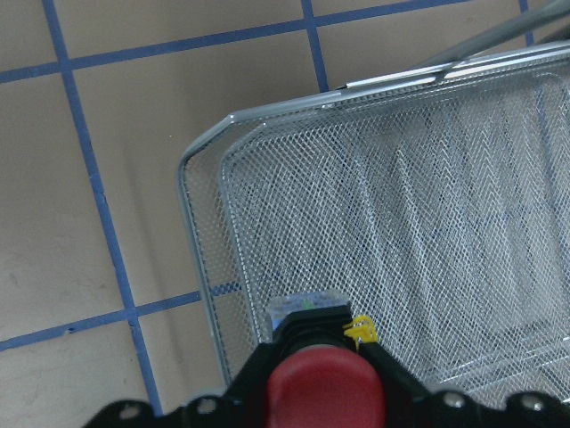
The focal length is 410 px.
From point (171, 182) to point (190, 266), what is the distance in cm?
8.4

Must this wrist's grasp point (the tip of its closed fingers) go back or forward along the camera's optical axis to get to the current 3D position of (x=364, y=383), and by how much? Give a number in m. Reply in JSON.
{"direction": "back", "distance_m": 0.034}

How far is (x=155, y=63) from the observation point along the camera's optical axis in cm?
39.3

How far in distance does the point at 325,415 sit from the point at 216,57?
358 mm

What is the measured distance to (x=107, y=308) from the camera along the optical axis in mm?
400

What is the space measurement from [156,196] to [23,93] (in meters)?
0.149

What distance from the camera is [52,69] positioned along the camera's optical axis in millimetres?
378

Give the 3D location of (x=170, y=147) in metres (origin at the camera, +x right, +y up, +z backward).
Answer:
(-0.112, 0.064, -0.399)

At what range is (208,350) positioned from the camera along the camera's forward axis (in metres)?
0.418

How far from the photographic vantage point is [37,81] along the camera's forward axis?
377 millimetres

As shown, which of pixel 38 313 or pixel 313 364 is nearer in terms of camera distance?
pixel 313 364

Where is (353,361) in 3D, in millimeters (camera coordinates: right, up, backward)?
(21, -46, -129)

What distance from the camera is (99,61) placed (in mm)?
385

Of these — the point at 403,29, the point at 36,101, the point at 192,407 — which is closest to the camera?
the point at 192,407

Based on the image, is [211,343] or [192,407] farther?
[211,343]

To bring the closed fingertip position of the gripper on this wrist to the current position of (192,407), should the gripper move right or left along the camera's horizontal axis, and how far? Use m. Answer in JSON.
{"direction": "left", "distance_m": 0.036}

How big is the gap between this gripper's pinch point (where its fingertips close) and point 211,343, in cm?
28.2

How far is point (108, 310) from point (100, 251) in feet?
0.193

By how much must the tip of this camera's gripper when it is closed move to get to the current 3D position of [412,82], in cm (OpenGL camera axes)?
(6.0, 13.2, -7.6)

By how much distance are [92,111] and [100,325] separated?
0.671ft

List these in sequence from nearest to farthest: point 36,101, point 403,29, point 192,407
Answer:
point 192,407 → point 36,101 → point 403,29

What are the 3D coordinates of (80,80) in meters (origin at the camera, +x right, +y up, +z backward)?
(-0.191, 0.123, -0.383)

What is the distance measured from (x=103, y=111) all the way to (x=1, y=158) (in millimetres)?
100

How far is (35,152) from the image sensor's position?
380 millimetres

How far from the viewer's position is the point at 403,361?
364 millimetres

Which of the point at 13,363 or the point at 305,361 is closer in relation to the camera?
the point at 305,361

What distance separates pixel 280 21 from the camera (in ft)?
1.346
